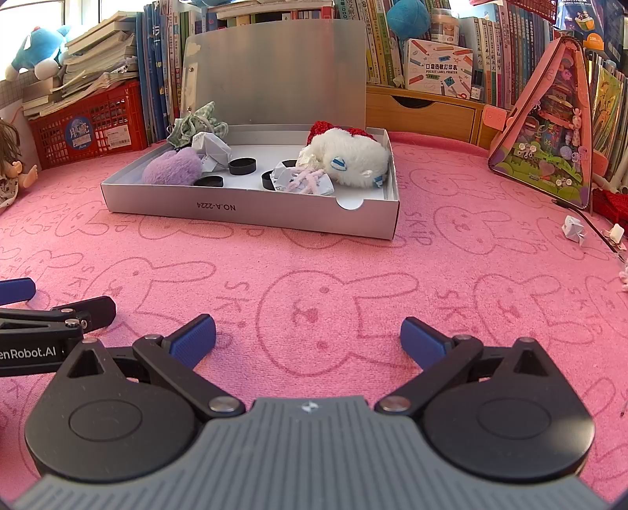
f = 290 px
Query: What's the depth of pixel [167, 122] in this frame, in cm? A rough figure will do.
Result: Depth: 46 centimeters.
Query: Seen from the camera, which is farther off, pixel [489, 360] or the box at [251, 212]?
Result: the box at [251, 212]
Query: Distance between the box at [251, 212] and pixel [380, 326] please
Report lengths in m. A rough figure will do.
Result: Roughly 0.13 meters.
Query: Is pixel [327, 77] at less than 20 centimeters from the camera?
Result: no
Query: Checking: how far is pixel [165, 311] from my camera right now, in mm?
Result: Pixel [165, 311] sits about 162 millimeters away.
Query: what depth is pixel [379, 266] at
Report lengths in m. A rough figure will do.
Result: Around 0.20 meters.
